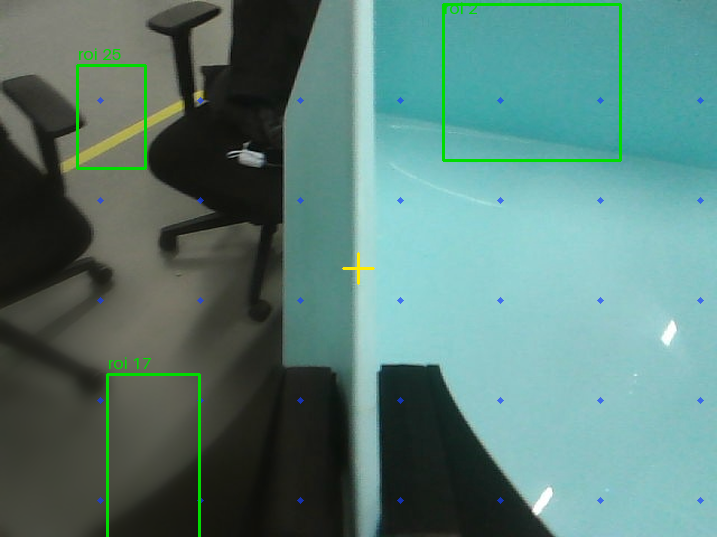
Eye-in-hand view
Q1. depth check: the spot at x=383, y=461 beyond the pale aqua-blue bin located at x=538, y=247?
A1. no

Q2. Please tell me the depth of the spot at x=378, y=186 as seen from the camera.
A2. 0.256 metres

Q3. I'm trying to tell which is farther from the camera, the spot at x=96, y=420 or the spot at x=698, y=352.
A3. the spot at x=96, y=420

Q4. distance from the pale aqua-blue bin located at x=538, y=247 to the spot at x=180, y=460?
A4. 1.236 metres

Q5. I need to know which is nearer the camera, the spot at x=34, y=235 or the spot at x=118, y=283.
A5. the spot at x=34, y=235

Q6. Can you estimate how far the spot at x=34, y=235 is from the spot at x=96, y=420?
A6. 0.476 metres

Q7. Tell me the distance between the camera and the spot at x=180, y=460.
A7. 1.280 metres

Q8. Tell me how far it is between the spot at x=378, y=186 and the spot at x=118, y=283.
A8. 1.531 metres

